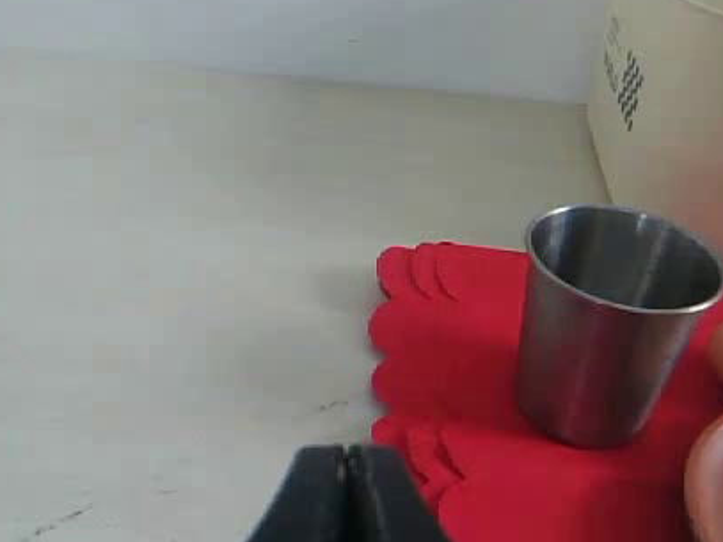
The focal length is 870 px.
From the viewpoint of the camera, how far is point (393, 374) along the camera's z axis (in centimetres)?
39.3

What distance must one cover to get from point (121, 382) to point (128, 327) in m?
0.039

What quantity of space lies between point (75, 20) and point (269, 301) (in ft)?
1.124

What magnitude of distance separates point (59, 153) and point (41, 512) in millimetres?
287

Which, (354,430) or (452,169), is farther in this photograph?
(452,169)

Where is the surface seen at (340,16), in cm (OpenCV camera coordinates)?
(-1.6, -18.6, 64.4)

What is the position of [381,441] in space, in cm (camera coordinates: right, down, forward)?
(0.8, 7.0, 35.8)

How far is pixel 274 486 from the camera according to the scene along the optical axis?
341mm

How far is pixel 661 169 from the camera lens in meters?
0.482

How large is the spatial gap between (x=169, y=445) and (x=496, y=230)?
245mm

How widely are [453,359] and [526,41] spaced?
1.087 feet

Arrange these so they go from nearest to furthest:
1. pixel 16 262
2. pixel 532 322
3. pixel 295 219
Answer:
pixel 532 322, pixel 16 262, pixel 295 219

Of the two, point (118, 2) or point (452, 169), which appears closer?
point (452, 169)

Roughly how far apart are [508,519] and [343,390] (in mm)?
96

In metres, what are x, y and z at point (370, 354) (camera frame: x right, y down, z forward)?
(0.004, 0.039, 0.411)

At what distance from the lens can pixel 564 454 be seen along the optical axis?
0.361m

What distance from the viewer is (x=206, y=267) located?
459 millimetres

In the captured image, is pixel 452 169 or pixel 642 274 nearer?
pixel 642 274

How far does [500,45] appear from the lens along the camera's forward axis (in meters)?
0.650

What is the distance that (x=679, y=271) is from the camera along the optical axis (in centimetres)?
36.3

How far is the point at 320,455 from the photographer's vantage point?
0.364ft

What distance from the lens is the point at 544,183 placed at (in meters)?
0.568

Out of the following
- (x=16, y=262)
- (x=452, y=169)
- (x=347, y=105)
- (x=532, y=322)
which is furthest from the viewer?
(x=347, y=105)
